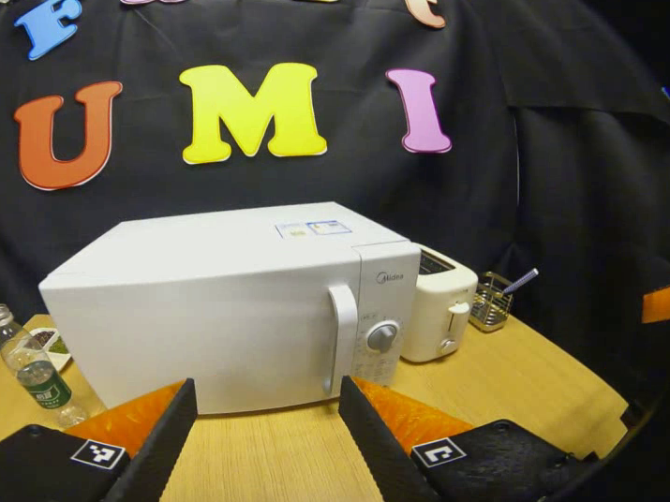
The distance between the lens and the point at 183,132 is 56.9 cm.
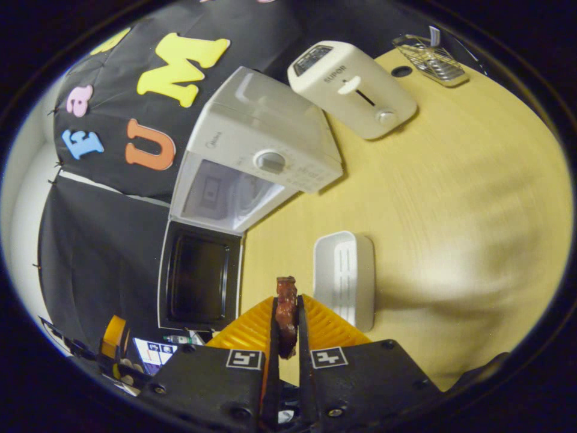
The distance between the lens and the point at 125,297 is 85.8 cm.
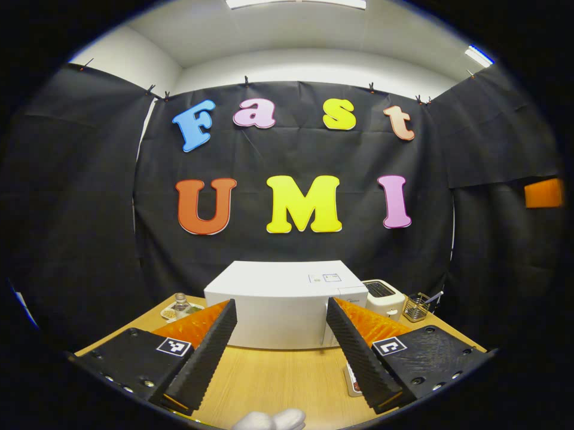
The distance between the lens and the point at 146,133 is 77.2 cm.
